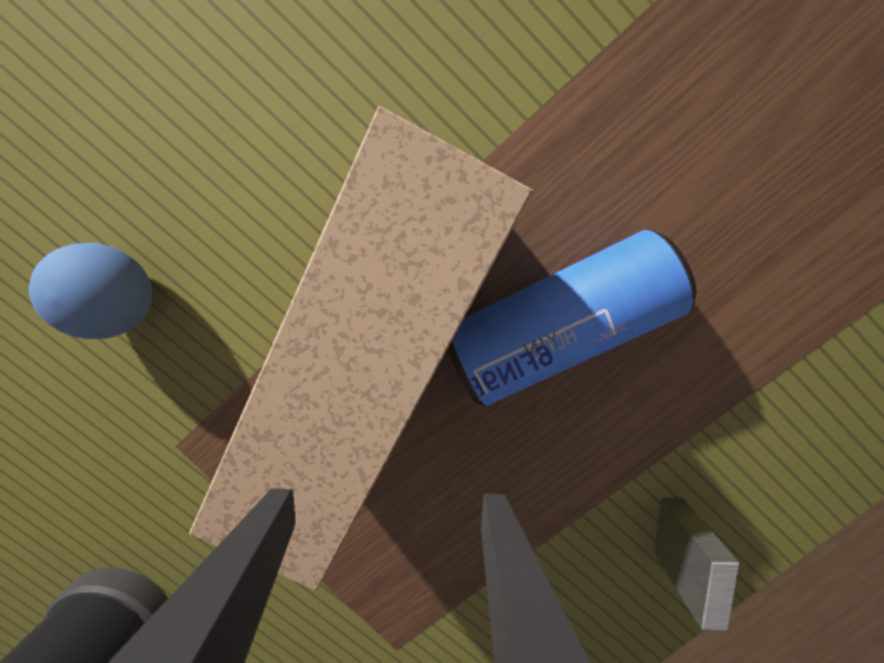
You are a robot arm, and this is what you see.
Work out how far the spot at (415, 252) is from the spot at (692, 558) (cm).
26.1 cm
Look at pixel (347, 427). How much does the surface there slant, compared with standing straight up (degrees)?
90°
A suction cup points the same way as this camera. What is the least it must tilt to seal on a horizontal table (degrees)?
13°
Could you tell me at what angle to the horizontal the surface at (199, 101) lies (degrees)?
0°
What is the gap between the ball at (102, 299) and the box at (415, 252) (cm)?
10.3 cm
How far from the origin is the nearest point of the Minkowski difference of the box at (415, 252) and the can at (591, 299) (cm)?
0.4 cm
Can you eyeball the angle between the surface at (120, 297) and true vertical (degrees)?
26°
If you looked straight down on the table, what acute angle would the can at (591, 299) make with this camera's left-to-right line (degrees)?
27°
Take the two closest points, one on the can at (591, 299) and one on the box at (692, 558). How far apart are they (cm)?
13.0 cm
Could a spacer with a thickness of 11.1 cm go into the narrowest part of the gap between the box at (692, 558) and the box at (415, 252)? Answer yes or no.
Yes
